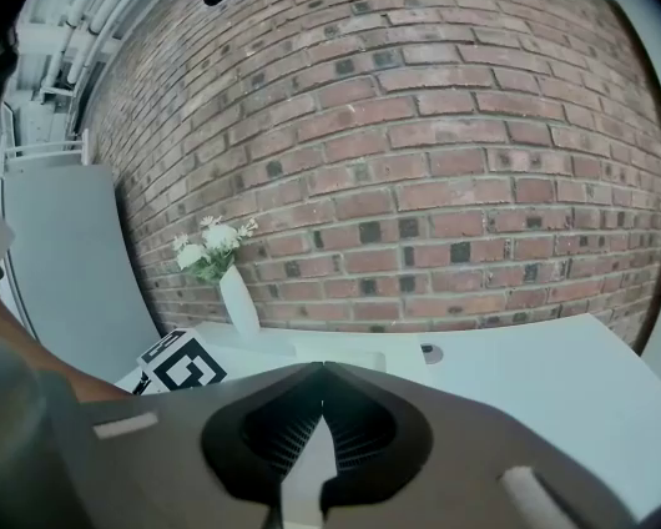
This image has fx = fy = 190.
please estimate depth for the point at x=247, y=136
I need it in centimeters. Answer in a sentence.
The point at x=247, y=136 appears at a camera distance of 37.2 centimeters.
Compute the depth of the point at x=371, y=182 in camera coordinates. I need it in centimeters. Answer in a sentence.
The depth of the point at x=371, y=182 is 34.2 centimeters.
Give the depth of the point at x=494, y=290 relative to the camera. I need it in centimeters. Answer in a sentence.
The distance between the camera and the point at x=494, y=290 comes out to 32.8 centimeters.
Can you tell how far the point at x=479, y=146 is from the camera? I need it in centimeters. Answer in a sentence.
In this image, the depth of the point at x=479, y=146 is roughly 26.6 centimeters.
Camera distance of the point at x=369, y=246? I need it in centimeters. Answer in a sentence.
Looking through the camera, the point at x=369, y=246 is about 37.8 centimeters away.
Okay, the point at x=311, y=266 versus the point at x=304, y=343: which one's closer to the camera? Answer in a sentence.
Of the point at x=311, y=266 and the point at x=304, y=343, the shallower in depth is the point at x=304, y=343.
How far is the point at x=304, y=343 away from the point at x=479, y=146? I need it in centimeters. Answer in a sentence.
The vector from the point at x=304, y=343 to the point at x=479, y=146 has a length of 50.8 centimeters.
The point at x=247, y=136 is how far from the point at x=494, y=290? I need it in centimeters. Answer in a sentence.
distance from the point at x=494, y=290 to the point at x=247, y=136 is roughly 64.6 centimeters
